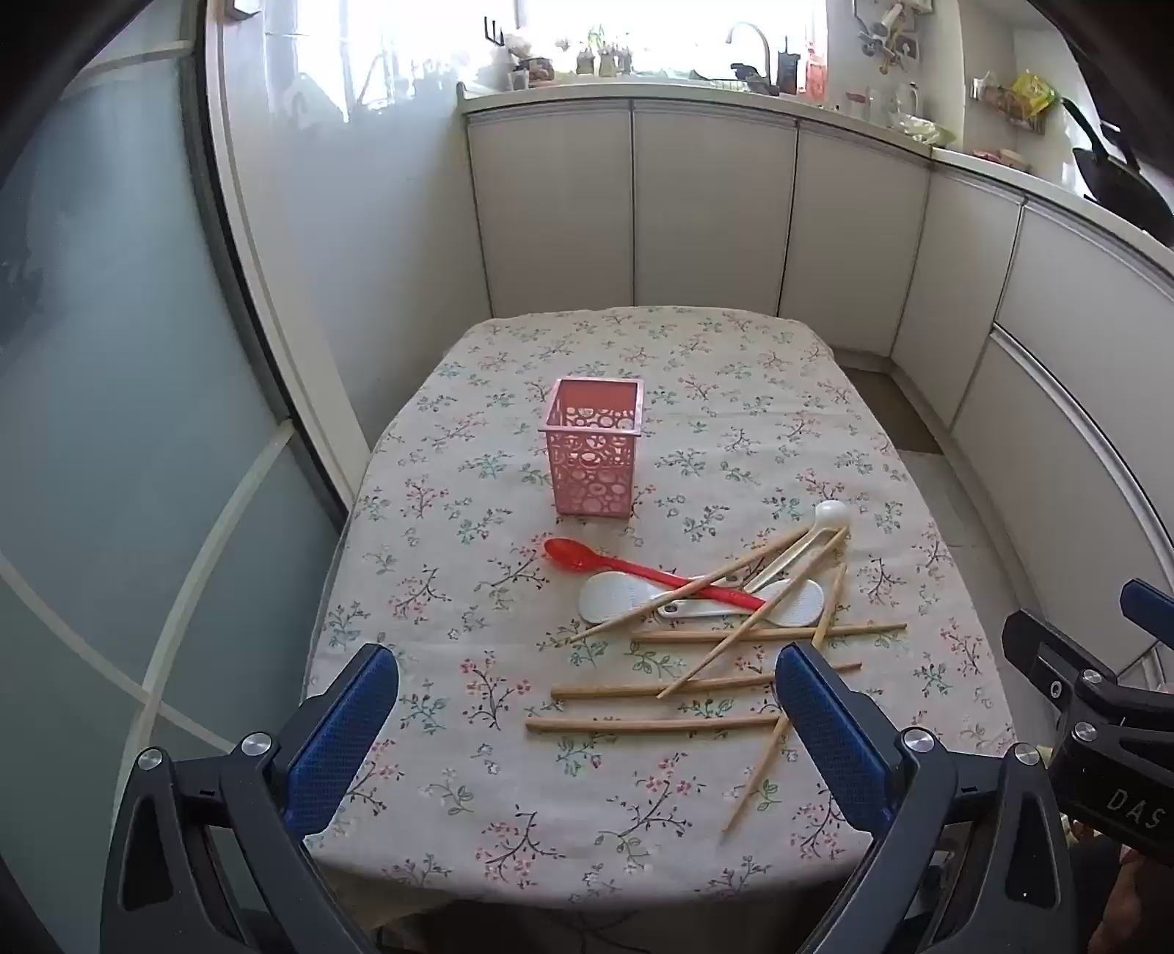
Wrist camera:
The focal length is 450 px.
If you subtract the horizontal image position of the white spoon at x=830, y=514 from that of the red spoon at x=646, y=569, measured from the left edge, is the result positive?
no
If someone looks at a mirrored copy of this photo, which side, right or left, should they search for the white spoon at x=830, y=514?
left
